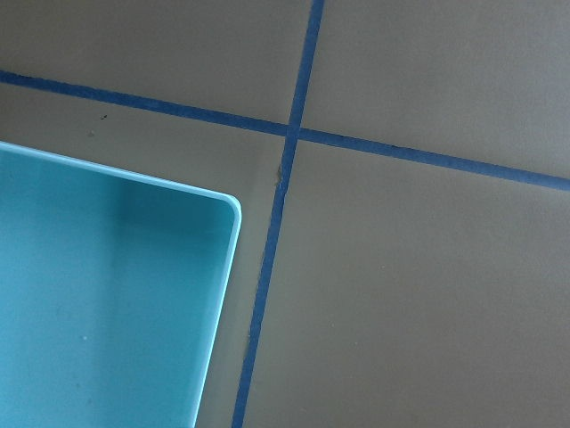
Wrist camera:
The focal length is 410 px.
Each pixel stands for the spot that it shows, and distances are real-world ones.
Measure the straight-line distance from pixel (490, 407) to pixel (52, 282).
Answer: Approximately 41.3 cm.
How far is pixel (31, 290) from where the picture was taken?
Answer: Approximately 36.3 cm.
How far is pixel (118, 228) from me, looking through this camera?
Answer: Approximately 35.9 cm.
Tell me how far into the scene pixel (152, 73) sits, measured from the camera.
Answer: Approximately 34.9 cm.
how far apart pixel (152, 73) and pixel (31, 290)
Answer: Approximately 21.8 cm.
does the camera sit more than 20 cm from pixel (490, 407)
True or false?
Answer: True.
How far is pixel (557, 78) located from pixel (118, 228)?
Answer: Approximately 40.1 cm.
